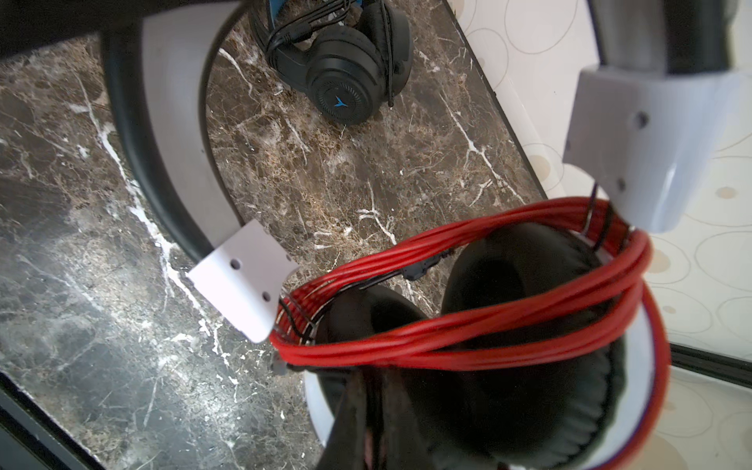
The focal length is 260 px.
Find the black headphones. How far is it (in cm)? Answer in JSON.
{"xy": [351, 72], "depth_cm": 28.4}
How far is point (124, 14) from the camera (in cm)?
5.5
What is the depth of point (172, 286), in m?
0.293
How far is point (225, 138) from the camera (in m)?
0.320
